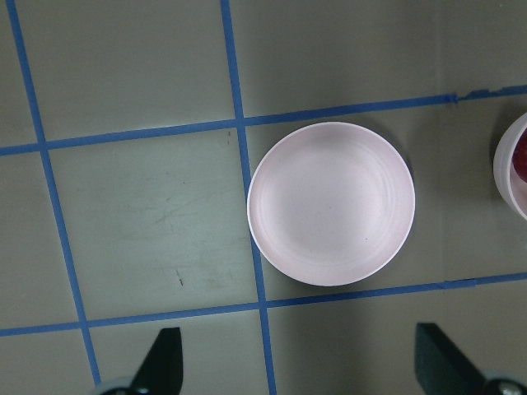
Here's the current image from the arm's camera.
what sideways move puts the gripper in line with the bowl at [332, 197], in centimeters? 7.0 centimeters to the right, approximately.
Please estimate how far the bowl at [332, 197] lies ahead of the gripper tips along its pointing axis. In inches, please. Roughly 12.5 inches ahead of the tips.
